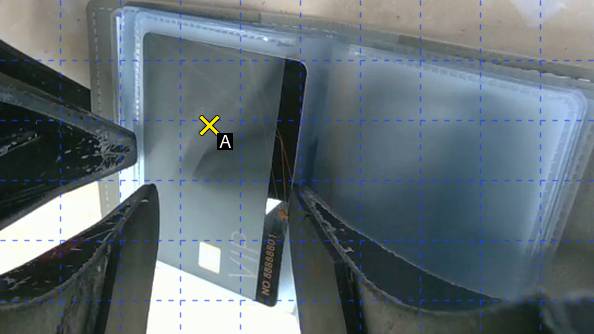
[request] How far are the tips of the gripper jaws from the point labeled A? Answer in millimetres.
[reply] 22 mm.
